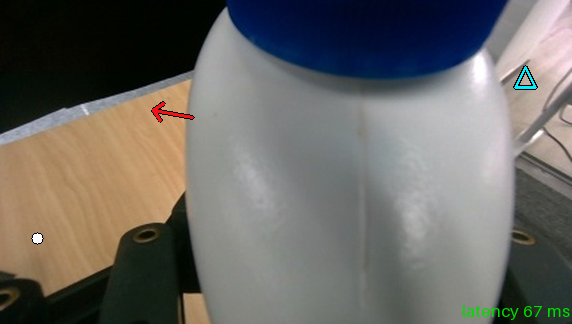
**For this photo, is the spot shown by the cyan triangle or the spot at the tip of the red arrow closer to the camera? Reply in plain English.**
Between the spot shown by the cyan triangle and the spot at the tip of the red arrow, the lens is nearest to the spot at the tip of the red arrow.

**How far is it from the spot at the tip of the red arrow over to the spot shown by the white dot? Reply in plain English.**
The distance from the spot at the tip of the red arrow to the spot shown by the white dot is 24.5 cm.

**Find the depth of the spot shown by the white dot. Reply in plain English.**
The distance between the lens and the spot shown by the white dot is 33.9 cm.

